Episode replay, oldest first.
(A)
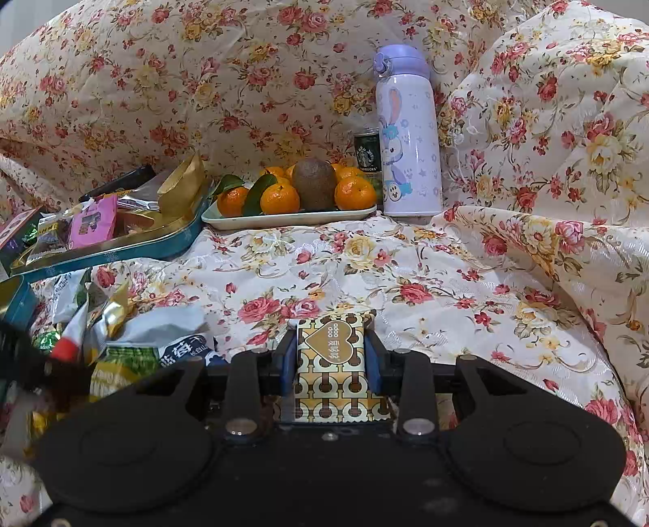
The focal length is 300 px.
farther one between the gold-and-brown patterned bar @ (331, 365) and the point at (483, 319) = The point at (483, 319)
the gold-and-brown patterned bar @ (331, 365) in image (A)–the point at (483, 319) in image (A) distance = 11 cm
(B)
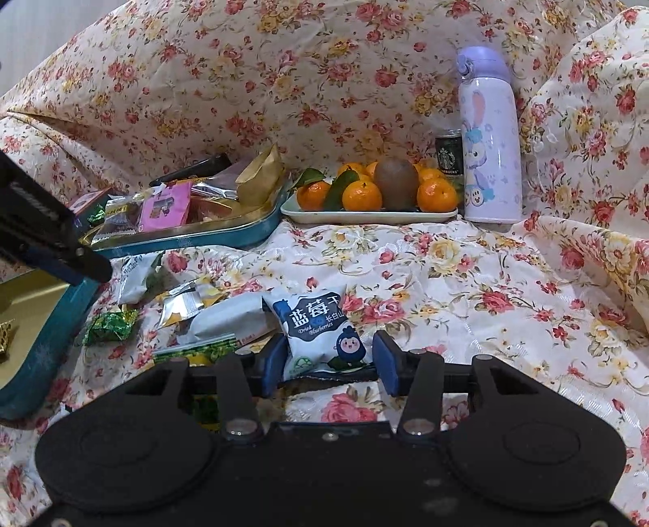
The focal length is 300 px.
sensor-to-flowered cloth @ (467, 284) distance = 20 cm
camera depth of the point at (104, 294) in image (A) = 22 cm
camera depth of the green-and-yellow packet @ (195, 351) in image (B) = 14 cm
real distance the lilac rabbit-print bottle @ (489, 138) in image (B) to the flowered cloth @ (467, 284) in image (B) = 15 cm
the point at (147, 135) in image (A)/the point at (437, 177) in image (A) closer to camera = The point at (437, 177) in image (A)
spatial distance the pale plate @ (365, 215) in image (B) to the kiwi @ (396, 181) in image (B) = 5 cm
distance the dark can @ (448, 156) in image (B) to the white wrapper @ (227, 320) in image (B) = 30 cm
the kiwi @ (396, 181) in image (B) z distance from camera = 30 cm
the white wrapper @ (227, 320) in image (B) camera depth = 17 cm
